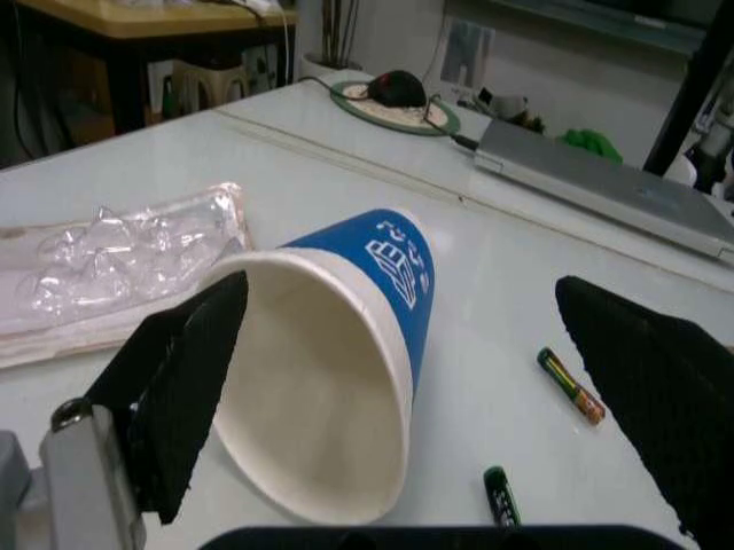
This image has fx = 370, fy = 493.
The nearer to the camera, of the cup at (333, 367) and the point at (159, 87), is the cup at (333, 367).
Looking through the camera, the point at (574, 484) is about 17.7 cm away.
Checking the point at (485, 482) against the point at (225, 502), the one with less depth is the point at (225, 502).
The Euclidean distance from the point at (371, 411) to the cup at (333, 367) measures 2.2 cm.
By my estimate, the point at (96, 128) is 203.6 cm from the camera.
Comparing the point at (371, 411) with the point at (40, 322), the nearer to the camera is the point at (371, 411).
